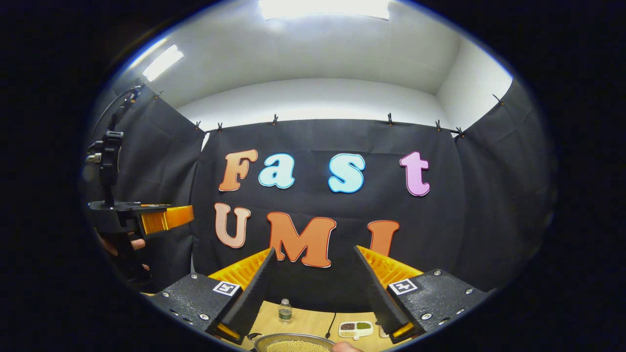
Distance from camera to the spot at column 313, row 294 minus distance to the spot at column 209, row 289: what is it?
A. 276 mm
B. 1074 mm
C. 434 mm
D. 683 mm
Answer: C
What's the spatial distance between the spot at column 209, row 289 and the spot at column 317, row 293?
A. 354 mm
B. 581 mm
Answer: B
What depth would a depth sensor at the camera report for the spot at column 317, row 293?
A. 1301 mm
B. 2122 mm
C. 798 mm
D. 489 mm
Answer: D
